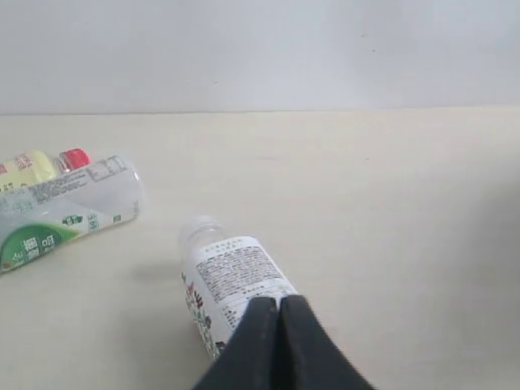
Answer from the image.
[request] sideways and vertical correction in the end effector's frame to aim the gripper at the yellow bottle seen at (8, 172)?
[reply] 23.8 cm left, then 6.6 cm down
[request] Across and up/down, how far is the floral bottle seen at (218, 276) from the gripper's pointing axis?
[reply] 3.4 cm left, then 8.5 cm down
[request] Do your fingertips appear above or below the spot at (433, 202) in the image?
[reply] below
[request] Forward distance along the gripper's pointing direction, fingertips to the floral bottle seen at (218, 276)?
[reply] approx. 17.7 cm
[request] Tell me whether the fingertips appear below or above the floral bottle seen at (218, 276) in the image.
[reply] below
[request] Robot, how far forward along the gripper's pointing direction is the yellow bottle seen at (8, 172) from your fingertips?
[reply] approx. 33.4 cm
